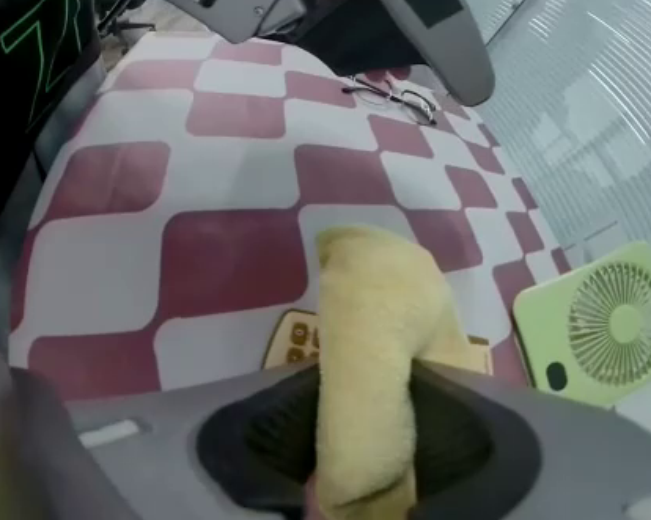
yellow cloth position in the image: (367,346)
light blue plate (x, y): Can't see any light blue plate
